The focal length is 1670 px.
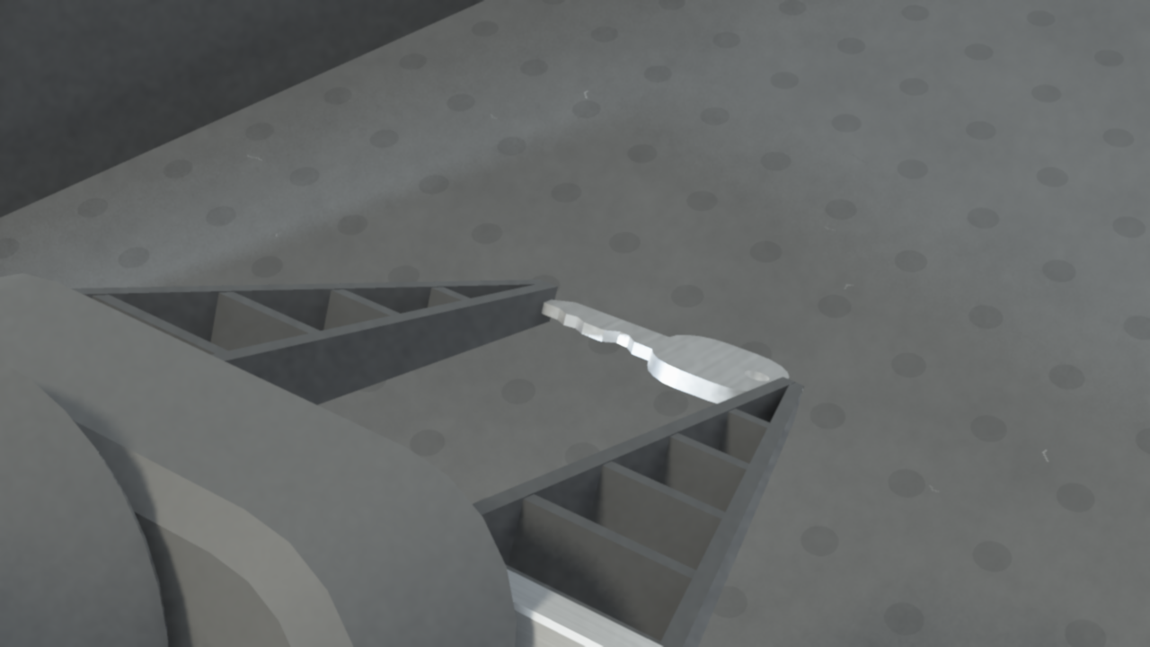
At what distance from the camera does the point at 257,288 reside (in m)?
0.233

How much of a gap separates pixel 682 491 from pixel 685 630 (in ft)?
0.178

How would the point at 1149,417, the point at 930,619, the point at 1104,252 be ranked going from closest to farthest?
the point at 930,619
the point at 1149,417
the point at 1104,252

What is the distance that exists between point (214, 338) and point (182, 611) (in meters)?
0.095

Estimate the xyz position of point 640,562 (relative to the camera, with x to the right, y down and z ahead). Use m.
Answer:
(0.007, 0.026, 0.179)

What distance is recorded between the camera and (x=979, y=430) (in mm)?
589

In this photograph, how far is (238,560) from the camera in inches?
5.36

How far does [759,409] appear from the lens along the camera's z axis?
0.799 feet

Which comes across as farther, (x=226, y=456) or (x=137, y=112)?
(x=137, y=112)

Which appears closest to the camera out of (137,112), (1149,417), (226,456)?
(226,456)

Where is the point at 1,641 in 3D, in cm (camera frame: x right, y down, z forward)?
(-4.2, 2.3, 12.3)

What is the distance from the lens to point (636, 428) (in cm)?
59.9

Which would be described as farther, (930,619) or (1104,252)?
(1104,252)

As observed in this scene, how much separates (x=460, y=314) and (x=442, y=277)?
0.414 metres

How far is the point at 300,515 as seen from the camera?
141 millimetres

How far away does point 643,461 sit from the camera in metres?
0.212

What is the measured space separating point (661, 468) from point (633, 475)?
0.73 inches

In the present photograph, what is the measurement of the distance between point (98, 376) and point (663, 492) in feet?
0.230

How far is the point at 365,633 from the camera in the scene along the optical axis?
136 millimetres

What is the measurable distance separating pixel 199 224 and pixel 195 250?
0.63 inches

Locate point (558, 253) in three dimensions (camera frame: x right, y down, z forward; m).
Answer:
(-0.007, -0.028, 0.666)

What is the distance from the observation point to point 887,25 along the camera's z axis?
2.509 feet
